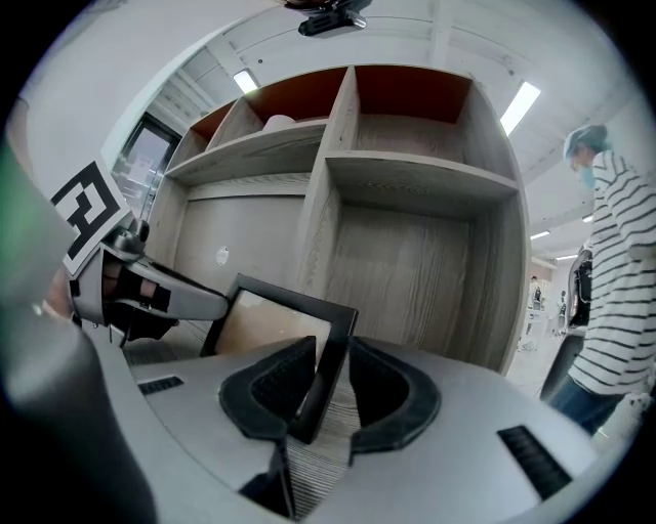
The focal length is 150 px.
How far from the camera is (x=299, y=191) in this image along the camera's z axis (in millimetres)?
313

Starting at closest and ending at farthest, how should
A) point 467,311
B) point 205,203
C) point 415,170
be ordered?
point 415,170 → point 467,311 → point 205,203

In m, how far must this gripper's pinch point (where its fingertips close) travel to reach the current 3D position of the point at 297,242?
0.098

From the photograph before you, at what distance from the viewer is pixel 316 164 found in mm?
171

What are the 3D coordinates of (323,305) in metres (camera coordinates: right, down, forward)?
(-0.006, 0.038, 0.128)

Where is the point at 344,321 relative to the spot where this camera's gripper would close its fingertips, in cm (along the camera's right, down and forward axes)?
(1.9, -0.3, 1.3)

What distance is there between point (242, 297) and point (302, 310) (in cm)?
7.0

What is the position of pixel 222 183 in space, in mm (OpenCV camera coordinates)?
(-324, -233, 384)

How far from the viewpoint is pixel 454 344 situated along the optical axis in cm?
20.5

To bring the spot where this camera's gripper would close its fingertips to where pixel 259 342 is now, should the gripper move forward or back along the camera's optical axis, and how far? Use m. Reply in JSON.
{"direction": "forward", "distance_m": 0.025}

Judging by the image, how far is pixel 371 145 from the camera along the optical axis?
0.295 meters

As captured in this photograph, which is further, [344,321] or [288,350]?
[344,321]

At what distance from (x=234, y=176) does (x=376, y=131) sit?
0.387 m

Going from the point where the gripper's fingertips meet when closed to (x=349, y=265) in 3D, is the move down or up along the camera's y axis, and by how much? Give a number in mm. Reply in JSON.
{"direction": "up", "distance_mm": 44}

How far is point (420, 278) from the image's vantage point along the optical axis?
248 mm

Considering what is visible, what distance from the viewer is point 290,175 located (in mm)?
317

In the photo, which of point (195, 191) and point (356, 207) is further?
point (195, 191)

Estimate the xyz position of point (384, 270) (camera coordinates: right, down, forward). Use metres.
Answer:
(0.097, 0.018, 0.266)

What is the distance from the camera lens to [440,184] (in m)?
0.162

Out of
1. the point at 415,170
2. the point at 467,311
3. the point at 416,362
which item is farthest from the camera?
the point at 467,311

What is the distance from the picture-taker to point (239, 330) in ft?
0.459

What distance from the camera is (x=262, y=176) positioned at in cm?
33.9

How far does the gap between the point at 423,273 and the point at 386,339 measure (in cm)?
13.5

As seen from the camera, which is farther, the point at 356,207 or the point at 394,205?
the point at 356,207

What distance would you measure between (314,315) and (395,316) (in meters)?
0.188

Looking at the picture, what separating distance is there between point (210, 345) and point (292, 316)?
4.35 inches

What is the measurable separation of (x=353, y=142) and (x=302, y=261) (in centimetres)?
28.3
